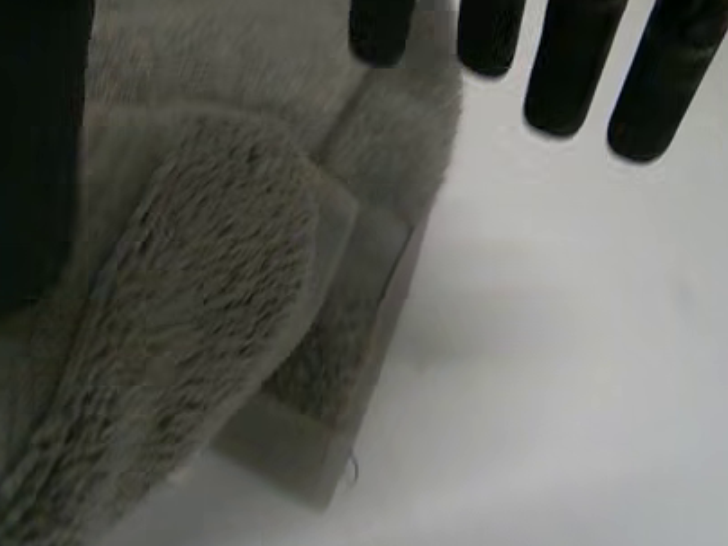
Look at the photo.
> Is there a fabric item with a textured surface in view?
Yes, a textured cloth is in view.
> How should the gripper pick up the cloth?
Pinch a raised fold or loose edge gently, then lift slowly so it doesn't snag.
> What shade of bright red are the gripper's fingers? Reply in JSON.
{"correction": "The gripper's fingers are not bright red.", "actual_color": "black"}
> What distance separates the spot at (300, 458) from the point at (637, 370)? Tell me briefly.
Just about 16.6 centimetres.
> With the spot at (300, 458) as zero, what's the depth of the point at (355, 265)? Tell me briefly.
Estimated 3.2 centimetres.
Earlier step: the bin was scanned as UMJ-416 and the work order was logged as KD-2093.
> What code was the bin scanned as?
UMJ-416
